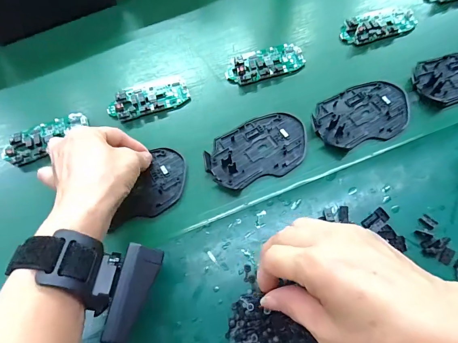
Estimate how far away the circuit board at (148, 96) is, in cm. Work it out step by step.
Opposite edges: (106, 109), (188, 88)
Real size ≈ 10.2 cm
Size in the image = √((188 − 106)² + (109 − 88)²) = 85 px
Focal length ≈ 310 px
Depth = focal length × real size / size in the image = 310 × 10.2 / 85 = 37.2 cm
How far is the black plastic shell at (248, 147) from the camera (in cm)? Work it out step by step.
Opposite edges: (205, 168), (306, 135)
Real size ≈ 11.4 cm
Size in the image = √((306 − 205)² + (168 − 135)²) = 106 px
Depth = focal length × real size / size in the image = 310 × 11.4 / 106 = 33.3 cm
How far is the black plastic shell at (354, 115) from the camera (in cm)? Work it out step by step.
Opposite edges: (313, 128), (409, 103)
Real size ≈ 11.1 cm
Size in the image = √((409 − 313)² + (128 − 103)²) = 99 px
Depth = focal length × real size / size in the image = 310 × 11.1 / 99 = 34.8 cm
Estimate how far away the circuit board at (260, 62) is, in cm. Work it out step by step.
Opposite edges: (224, 75), (303, 54)
Real size ≈ 10.2 cm
Size in the image = √((303 − 224)² + (75 − 54)²) = 82 px
Depth = focal length × real size / size in the image = 310 × 10.2 / 82 = 38.6 cm
